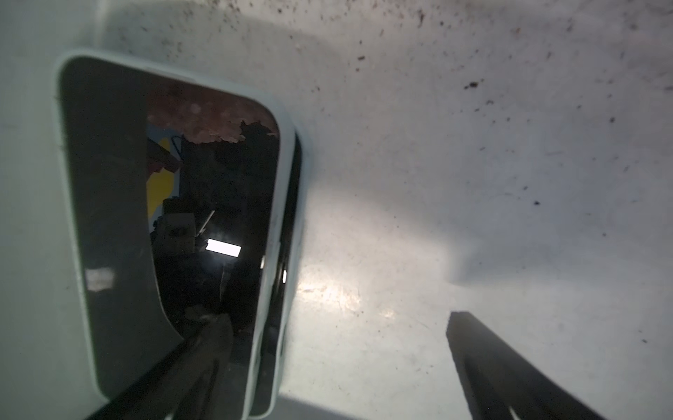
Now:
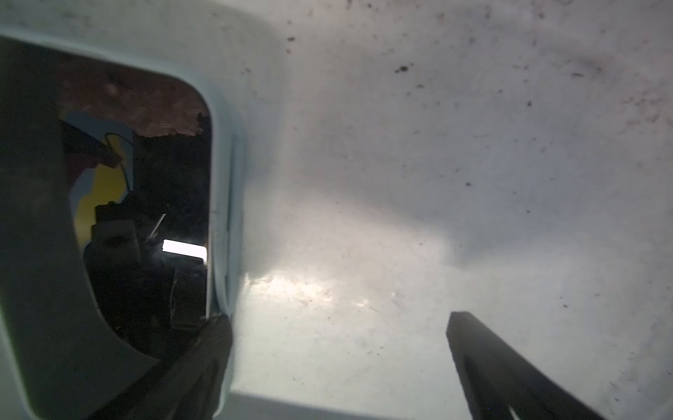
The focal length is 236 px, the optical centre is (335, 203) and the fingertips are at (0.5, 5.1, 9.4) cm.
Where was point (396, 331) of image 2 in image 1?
[448, 351]
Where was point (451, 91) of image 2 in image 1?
[524, 106]
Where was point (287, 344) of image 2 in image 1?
[336, 353]
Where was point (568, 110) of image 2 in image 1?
[659, 127]
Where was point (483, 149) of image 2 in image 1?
[556, 167]
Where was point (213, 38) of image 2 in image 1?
[289, 59]
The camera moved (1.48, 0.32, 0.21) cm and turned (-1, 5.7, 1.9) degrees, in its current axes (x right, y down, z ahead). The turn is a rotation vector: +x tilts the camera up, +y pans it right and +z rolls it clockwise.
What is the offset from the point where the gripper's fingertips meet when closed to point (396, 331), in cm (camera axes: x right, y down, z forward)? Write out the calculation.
In image 1: (448, 351)
Lens distortion: small
Corrected for the turn = (448, 351) rotated by (1, -5.7, -1.9) degrees = (424, 336)
Shift in x = 424 - 396 = 28 px
Pixels from centre = 424 - 335 = 89 px
Depth = (focal length × move right - pixels from centre × move ahead) / shift = (236 × 1.48 - 89 × 0.21) / 28 = (349.28 - 18.69) / 28 = 330.59 / 28 = 11.8 cm
Right of the camera ≈ 3.1 cm
Down from the camera ≈ 6.0 cm
From the fingertips = (right, down, depth) - fingertips = (3.1, 6.0, 11.8) - (0.5, 5.1, 9.4) = (2.6, 0.9, 2.4) cm
Would closing now pinch that exact spot? no
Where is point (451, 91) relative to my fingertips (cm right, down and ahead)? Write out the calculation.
In image 1: (524, 106)
Lens distortion: small
Corrected for the turn = (524, 106) rotated by (1, -5.7, -1.9) degrees = (486, 103)
Shift in x = 486 - 451 = 35 px
Pixels from centre = 486 - 335 = 151 px
Depth = (focal length × move right - pixels from centre × move ahead) / shift = (236 × 1.48 - 151 × 0.21) / 35 = (349.28 - 31.71) / 35 = 317.57 / 35 = 9.1 cm
Right of the camera ≈ 4.5 cm
Down from the camera ≈ -4.0 cm
From the fingertips = (right, down, depth) - fingertips = (4.5, -4.0, 9.1) - (0.5, 5.1, 9.4) = (4.0, -9.1, -0.3) cm
Would closing now pinch that exact spot? no
